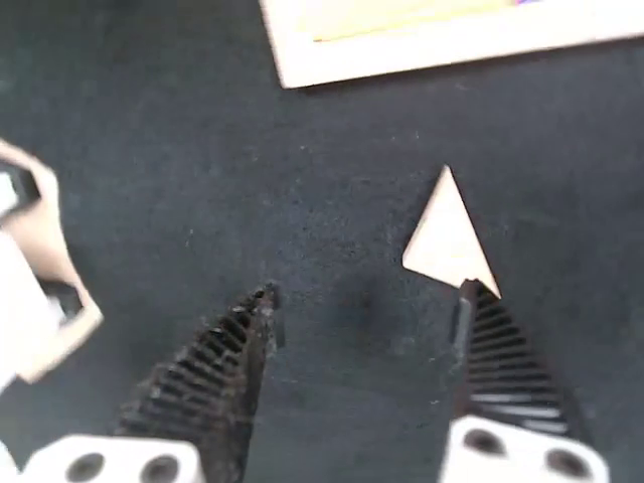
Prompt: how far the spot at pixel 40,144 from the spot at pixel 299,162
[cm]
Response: 8.6

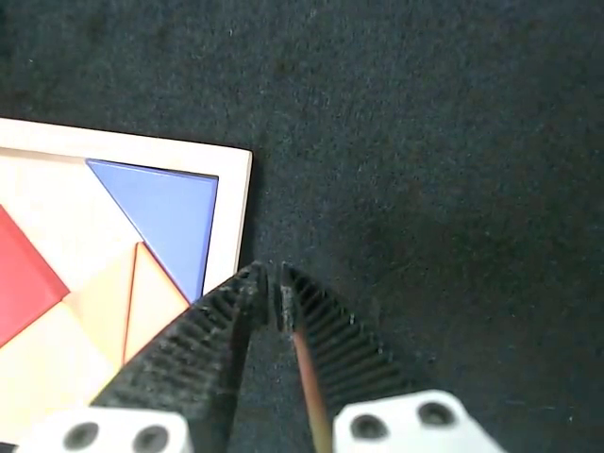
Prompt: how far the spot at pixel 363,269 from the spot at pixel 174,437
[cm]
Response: 10.1

